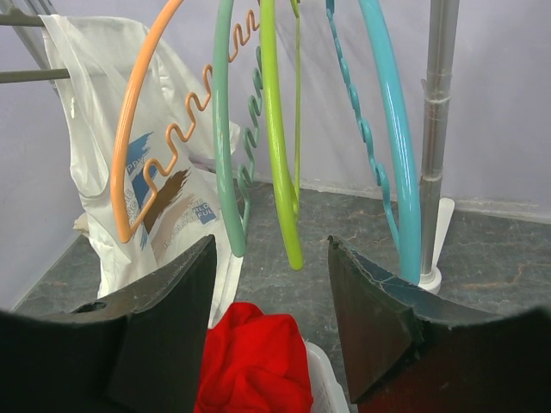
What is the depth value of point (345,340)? 112 mm
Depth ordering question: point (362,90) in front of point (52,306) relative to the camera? yes
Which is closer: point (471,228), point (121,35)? point (121,35)
